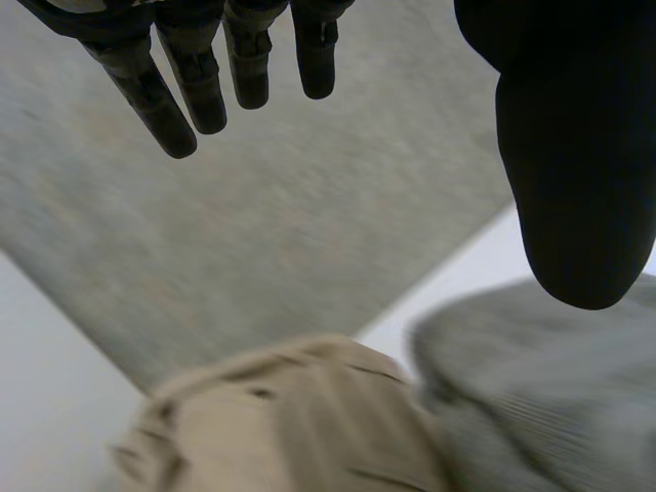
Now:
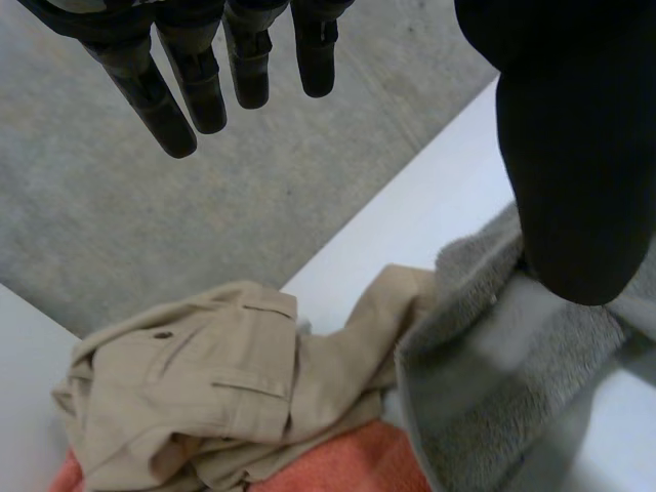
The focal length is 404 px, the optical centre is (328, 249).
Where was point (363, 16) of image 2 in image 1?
[462, 71]
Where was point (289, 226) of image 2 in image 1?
[362, 276]
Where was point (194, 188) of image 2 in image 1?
[270, 224]
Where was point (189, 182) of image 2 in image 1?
[266, 218]
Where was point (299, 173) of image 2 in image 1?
[380, 221]
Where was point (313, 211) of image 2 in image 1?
[388, 263]
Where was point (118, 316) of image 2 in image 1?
[167, 354]
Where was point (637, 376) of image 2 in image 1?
out of view
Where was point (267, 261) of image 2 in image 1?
[333, 312]
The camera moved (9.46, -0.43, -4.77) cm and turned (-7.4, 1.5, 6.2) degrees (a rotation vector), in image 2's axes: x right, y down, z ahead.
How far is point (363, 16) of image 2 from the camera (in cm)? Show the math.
In image 1: (462, 71)
Lens distortion: small
Without the rotation = (462, 71) rotated by (7.4, -1.5, -6.2) degrees = (435, -8)
Parallax in x = 435 − 363 = 72 px
Pixels from centre = 435 − 328 = 107 px
Depth = (focal length × move right − pixels from centre × move ahead) / parallax = (404 × 9.46 − 107 × (-4.77)) / 72 = (3821.84 − (-510.39)) / 72 = 4332.23 / 72 = 60.2 cm
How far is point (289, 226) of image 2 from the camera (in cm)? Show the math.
In image 1: (362, 276)
Lens distortion: small
Without the rotation = (362, 276) rotated by (7.4, -1.5, -6.2) degrees = (351, 221)
Parallax in x = 351 − 289 = 62 px
Pixels from centre = 351 − 328 = 23 px
Depth = (focal length × move right − pixels from centre × move ahead) / parallax = (404 × 9.46 − 23 × (-4.77)) / 62 = (3821.84 − (-109.71)) / 62 = 3931.55 / 62 = 63.4 cm
